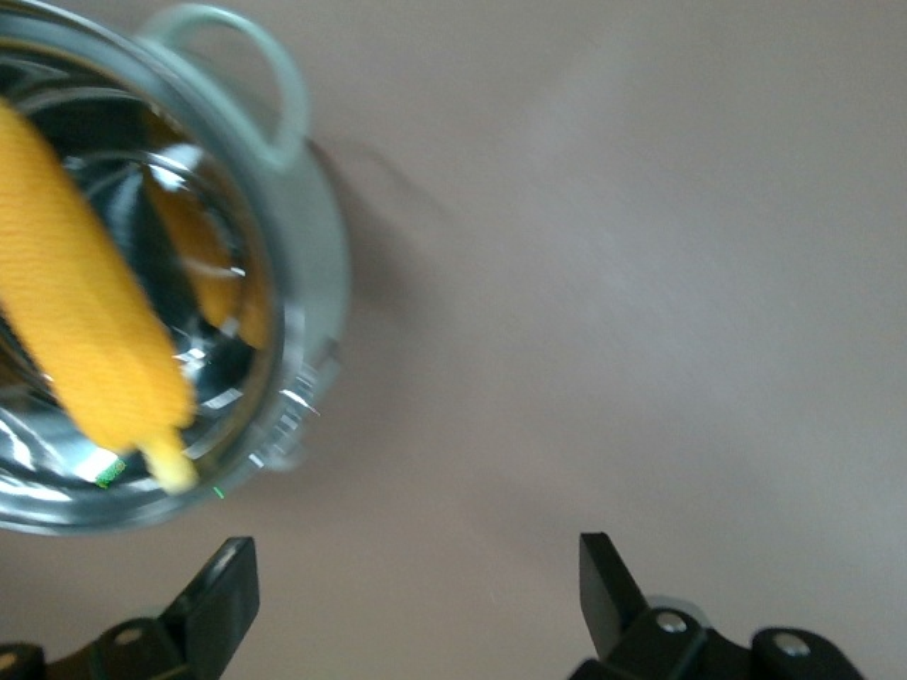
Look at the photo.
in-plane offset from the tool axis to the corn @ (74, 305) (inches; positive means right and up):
[-6, 3]
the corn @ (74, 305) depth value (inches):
9
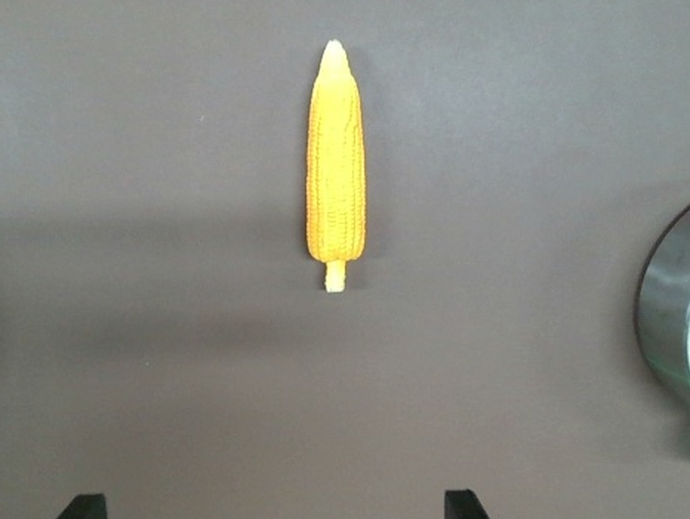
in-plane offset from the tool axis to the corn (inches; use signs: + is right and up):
[1, 5]
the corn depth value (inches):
18
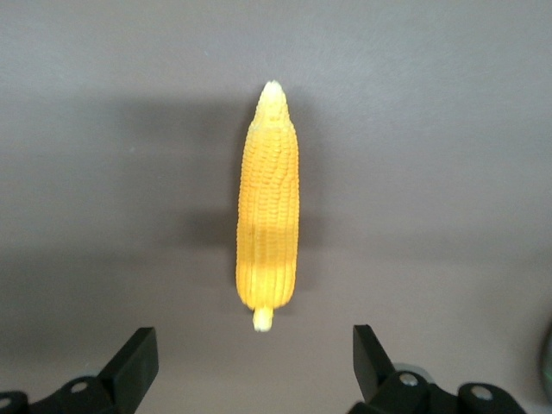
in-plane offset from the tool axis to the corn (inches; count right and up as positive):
[0, 3]
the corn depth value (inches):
10
